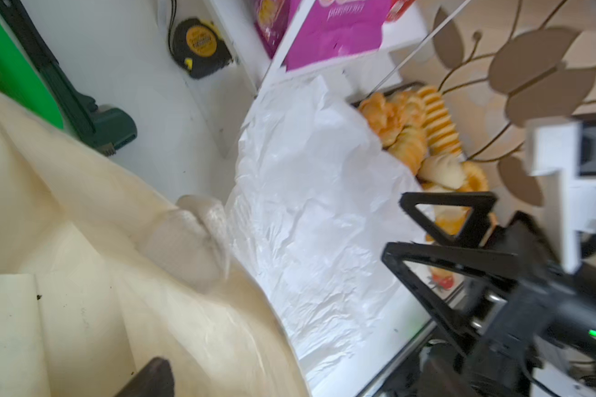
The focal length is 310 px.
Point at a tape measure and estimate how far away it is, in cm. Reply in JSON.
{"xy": [196, 46], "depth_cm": 41.6}
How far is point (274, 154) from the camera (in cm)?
34.7
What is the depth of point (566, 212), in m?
0.185
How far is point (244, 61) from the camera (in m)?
0.291
